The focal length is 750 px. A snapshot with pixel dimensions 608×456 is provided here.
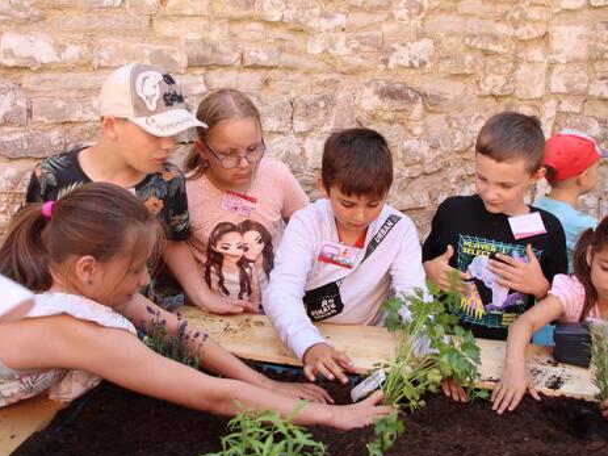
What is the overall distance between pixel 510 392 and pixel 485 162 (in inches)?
45.7

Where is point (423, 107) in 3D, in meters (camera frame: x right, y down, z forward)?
(0.82, -0.83, 5.18)

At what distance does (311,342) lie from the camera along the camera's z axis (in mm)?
2691

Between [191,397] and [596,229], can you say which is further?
[596,229]

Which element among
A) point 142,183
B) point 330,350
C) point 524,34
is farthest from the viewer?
point 524,34

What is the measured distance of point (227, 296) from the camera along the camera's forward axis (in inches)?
141

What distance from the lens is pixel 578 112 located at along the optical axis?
573 centimetres

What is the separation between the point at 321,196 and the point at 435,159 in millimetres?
1013

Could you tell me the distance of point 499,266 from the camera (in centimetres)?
323

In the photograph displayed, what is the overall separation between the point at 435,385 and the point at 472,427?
0.18 m

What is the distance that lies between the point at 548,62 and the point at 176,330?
13.5ft

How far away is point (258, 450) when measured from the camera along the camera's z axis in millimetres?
1813

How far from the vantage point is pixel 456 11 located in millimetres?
5178

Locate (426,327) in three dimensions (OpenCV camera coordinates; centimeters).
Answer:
(40, 33, 250)

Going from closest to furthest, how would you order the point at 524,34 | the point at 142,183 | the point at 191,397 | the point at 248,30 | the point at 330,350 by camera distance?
1. the point at 191,397
2. the point at 330,350
3. the point at 142,183
4. the point at 248,30
5. the point at 524,34

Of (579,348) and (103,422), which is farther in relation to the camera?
(579,348)

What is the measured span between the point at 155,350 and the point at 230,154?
3.56ft

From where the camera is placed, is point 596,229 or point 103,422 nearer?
point 103,422

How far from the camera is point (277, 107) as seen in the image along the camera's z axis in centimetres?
448

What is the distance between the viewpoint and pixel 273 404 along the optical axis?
88.5 inches

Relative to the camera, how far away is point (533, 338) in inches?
146

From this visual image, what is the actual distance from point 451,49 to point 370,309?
103 inches

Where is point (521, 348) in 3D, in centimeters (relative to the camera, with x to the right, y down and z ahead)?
(77, 43, 269)
